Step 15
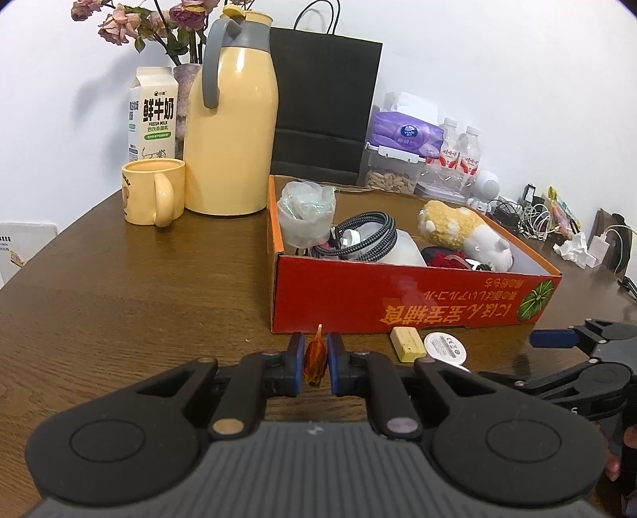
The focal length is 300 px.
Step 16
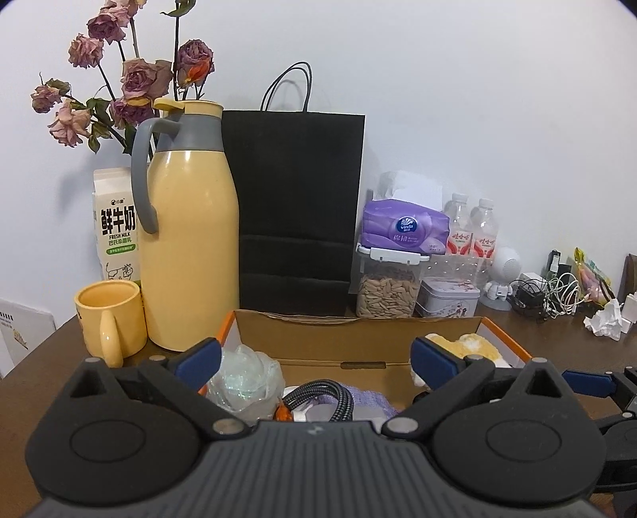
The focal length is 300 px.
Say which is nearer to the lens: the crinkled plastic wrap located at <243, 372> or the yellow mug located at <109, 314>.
the crinkled plastic wrap

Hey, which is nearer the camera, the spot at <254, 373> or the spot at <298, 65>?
the spot at <254, 373>

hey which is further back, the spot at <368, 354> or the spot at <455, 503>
the spot at <368, 354>

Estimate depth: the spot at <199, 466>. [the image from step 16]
4.4cm

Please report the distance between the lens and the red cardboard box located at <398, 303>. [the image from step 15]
22.6cm

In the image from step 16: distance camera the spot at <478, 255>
53.9cm

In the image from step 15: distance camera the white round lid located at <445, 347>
22.6cm

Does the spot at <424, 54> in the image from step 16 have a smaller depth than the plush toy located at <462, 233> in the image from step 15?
no

